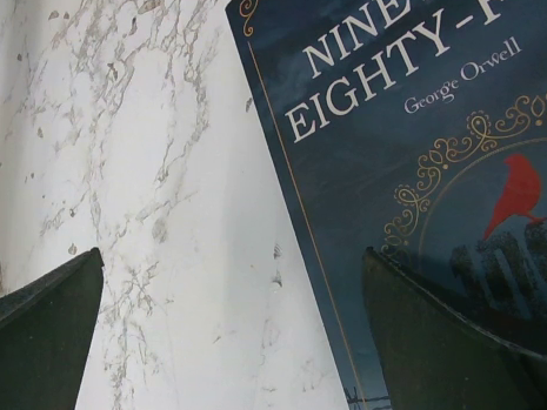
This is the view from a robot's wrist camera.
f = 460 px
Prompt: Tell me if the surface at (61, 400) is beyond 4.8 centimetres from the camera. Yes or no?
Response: yes

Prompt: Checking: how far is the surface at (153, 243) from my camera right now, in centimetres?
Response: about 25.2 centimetres

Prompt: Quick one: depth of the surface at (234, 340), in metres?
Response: about 0.212 metres

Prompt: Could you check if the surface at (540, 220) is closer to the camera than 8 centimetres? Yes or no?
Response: no

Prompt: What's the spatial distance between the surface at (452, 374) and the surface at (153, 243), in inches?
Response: about 7.5 inches

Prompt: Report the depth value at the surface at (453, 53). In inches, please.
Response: about 5.6 inches

